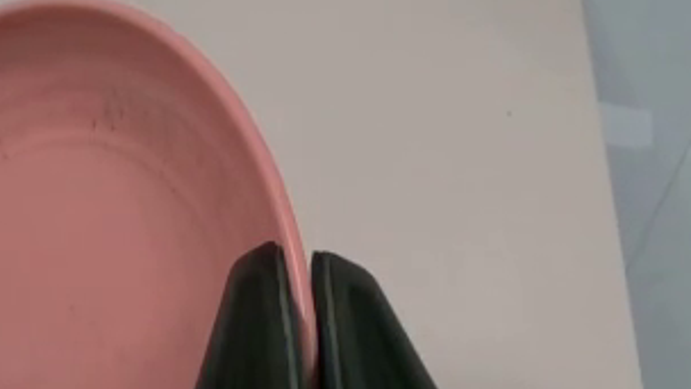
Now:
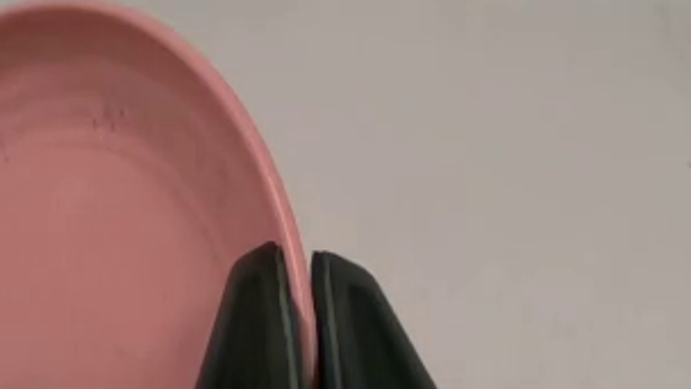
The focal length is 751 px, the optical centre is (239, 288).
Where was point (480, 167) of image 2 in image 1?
[316, 128]
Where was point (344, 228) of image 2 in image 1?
hidden
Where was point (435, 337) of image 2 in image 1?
hidden
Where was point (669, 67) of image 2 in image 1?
[489, 19]
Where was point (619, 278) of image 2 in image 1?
[445, 227]
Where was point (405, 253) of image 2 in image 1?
hidden
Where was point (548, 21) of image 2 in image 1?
out of view
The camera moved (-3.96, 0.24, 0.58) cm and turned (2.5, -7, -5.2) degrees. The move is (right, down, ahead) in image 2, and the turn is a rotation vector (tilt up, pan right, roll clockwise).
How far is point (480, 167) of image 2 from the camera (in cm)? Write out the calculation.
In image 1: (316, 128)
Lens distortion: small
Corrected for the turn = (316, 128) rotated by (-2.5, 7, 5.2) degrees = (422, 171)
Parallax in x = 422 − 480 = -58 px
Pixels from centre = 422 − 239 = 183 px
Depth = (focal length × move right − pixels from centre × move ahead) / parallax = (751 × (-3.96) − 183 × 0.58) / (-58) = (-2973.96 − 106.14) / (-58) = -3080.1 / (-58) = 53.1 cm
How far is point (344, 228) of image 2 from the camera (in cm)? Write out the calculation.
In image 1: hidden, so can't triangulate
Depth ≈ 48.9 cm
